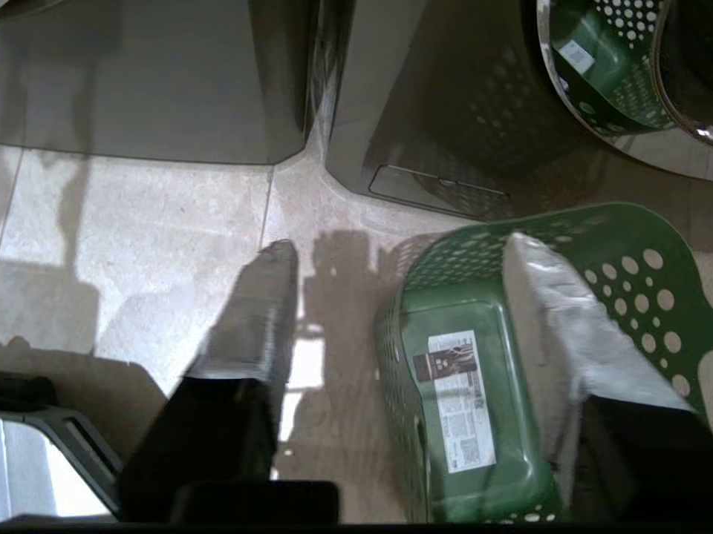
Tell me if the floor at <108, 244> is beyond 0.8 m from the camera. Answer in JSON.
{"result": false}
Which is farther from the spot the photo was taken from, the spot at pixel <677, 362> or the spot at pixel <353, 183>? Answer in JSON.
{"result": "spot at pixel <353, 183>"}
Estimate the camera's range to the empty basket at <635, 282>. Give it in metres. Answer in JSON.
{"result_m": 0.509}
